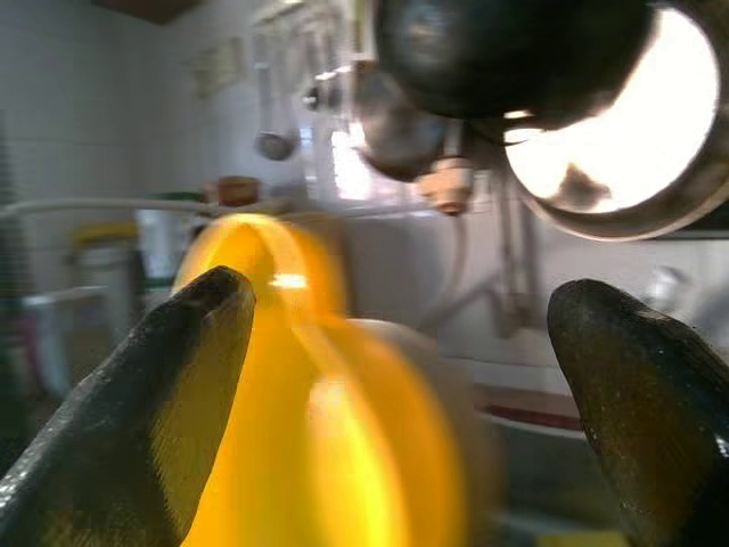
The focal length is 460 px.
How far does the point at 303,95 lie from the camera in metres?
0.811

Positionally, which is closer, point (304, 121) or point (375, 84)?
point (375, 84)

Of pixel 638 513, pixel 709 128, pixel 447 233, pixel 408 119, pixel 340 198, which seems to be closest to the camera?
pixel 638 513

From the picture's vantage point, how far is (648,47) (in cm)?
44.4

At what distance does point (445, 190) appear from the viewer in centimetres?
47.5

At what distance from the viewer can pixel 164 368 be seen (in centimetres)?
6.2

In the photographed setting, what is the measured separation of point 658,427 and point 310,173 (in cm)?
80.2

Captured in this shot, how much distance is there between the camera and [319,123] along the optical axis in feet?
2.626

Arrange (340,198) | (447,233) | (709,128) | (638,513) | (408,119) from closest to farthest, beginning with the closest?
(638,513) < (709,128) < (408,119) < (447,233) < (340,198)

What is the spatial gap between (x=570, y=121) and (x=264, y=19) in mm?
601

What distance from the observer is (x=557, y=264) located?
2.000ft

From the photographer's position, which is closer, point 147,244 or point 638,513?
point 638,513

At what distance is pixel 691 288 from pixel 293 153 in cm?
64.9

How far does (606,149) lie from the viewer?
1.602 feet

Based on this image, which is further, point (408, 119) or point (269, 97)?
point (269, 97)

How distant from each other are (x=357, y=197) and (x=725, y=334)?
0.535m

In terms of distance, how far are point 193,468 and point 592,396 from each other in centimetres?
7.0

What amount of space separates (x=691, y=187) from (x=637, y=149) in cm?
6.4

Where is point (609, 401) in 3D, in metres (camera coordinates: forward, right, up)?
(0.078, 0.042, -0.023)

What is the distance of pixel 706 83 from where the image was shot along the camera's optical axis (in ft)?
1.357

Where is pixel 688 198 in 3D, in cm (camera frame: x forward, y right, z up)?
(46.3, 32.7, 6.8)

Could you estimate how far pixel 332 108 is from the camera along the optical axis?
780 millimetres

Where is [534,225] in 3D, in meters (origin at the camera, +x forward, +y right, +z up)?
(0.619, 0.228, 0.056)
